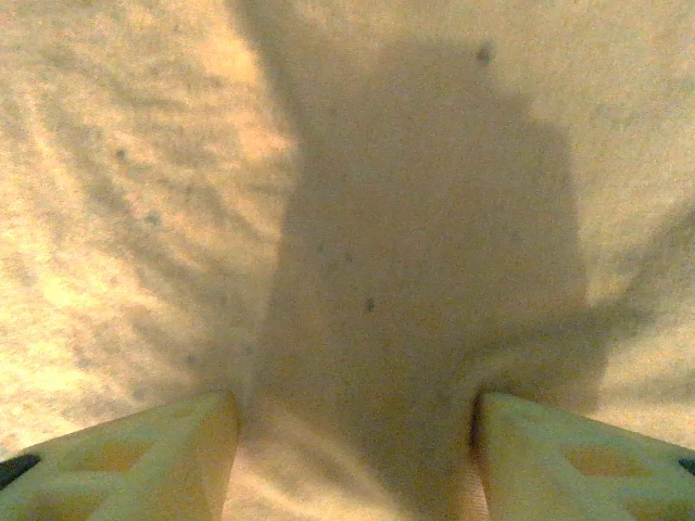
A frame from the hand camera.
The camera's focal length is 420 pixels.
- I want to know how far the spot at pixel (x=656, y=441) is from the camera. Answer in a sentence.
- The spot at pixel (x=656, y=441) sits 6.7 cm from the camera.
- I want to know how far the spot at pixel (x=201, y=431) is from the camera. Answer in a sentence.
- The spot at pixel (x=201, y=431) sits 7.5 cm from the camera.
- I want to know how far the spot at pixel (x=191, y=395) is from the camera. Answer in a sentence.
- The spot at pixel (x=191, y=395) sits 9.8 cm from the camera.
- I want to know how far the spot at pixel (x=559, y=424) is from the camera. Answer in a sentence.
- The spot at pixel (x=559, y=424) sits 7.3 cm from the camera.
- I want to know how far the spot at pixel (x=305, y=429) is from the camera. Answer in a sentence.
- The spot at pixel (x=305, y=429) sits 9.5 cm from the camera.
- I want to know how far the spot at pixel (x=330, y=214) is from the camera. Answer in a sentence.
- The spot at pixel (x=330, y=214) sits 9.1 cm from the camera.
